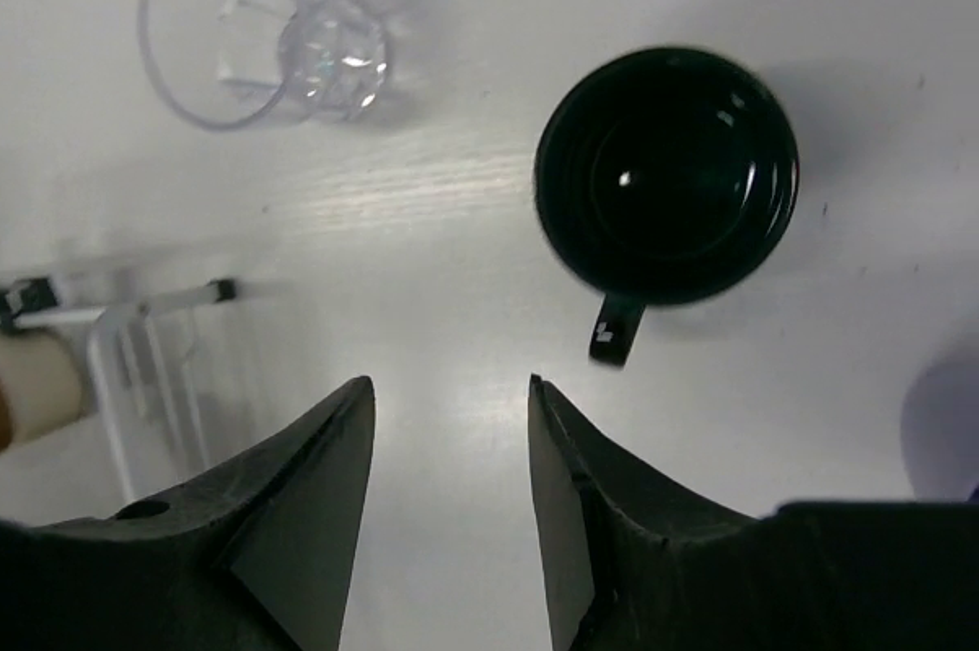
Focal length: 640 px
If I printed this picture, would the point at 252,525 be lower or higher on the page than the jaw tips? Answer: Lower.
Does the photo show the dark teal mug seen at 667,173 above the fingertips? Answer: Yes.
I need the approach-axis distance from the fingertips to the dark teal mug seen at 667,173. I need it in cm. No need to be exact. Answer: 16 cm.
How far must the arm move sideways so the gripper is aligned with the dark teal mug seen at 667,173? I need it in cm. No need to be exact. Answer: Right: 9 cm.
